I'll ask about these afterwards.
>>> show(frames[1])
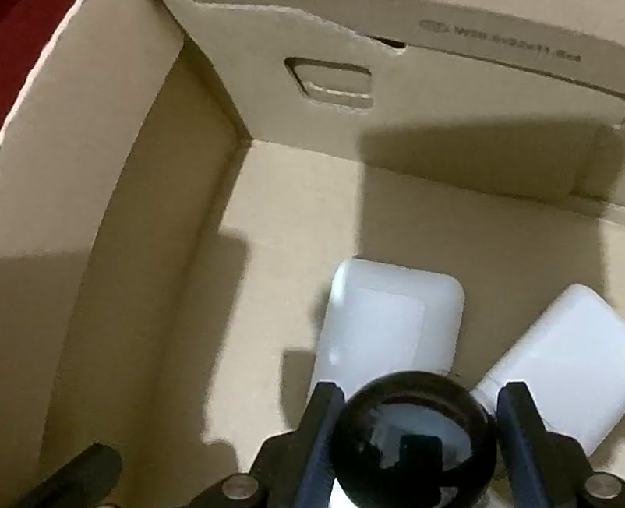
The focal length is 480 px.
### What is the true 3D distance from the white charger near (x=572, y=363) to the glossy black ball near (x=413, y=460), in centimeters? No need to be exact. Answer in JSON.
{"value_cm": 6}

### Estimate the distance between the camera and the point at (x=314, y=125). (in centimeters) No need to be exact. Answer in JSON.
{"value_cm": 18}

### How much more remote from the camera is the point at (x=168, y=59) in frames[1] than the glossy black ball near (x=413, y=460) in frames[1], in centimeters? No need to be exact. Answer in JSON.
{"value_cm": 4}

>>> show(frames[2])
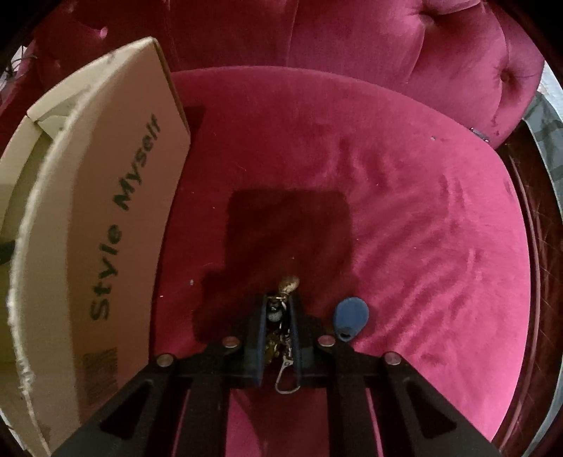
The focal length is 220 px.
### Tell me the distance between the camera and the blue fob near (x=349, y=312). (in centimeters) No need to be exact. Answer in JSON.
{"value_cm": 14}

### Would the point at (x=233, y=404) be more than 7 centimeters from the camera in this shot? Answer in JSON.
{"value": true}

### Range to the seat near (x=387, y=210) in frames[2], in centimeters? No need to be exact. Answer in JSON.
{"value_cm": 16}

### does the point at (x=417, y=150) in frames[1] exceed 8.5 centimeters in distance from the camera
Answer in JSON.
{"value": true}

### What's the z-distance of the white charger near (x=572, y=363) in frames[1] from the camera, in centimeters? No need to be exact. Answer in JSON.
{"value_cm": 13}

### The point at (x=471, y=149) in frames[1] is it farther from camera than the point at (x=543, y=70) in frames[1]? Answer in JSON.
{"value": true}

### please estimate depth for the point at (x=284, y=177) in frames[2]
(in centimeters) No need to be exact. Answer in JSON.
{"value_cm": 17}

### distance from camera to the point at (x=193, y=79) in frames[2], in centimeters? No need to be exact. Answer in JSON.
{"value_cm": 22}

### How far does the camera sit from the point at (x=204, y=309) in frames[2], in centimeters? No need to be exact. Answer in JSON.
{"value_cm": 14}

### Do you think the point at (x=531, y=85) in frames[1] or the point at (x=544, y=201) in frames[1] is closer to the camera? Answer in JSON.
{"value": "point at (x=531, y=85) in frames[1]"}

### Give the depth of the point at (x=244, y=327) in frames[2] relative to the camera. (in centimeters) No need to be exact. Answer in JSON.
{"value_cm": 9}

